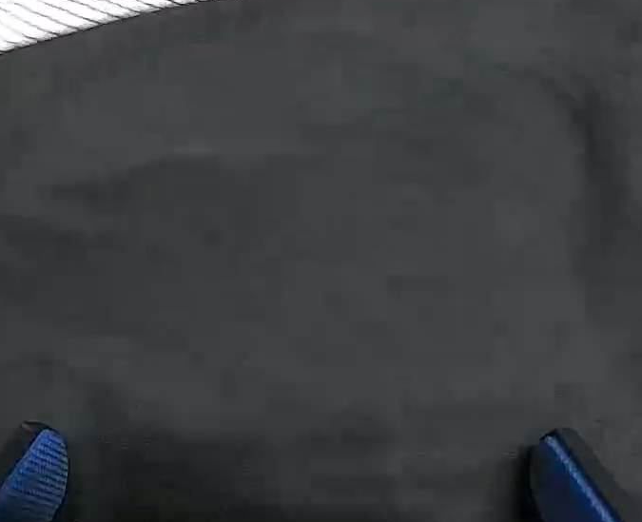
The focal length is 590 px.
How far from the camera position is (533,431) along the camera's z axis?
128mm

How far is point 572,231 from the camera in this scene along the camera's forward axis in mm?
164

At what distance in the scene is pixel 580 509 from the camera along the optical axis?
88 millimetres

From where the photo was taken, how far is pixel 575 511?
0.293 feet
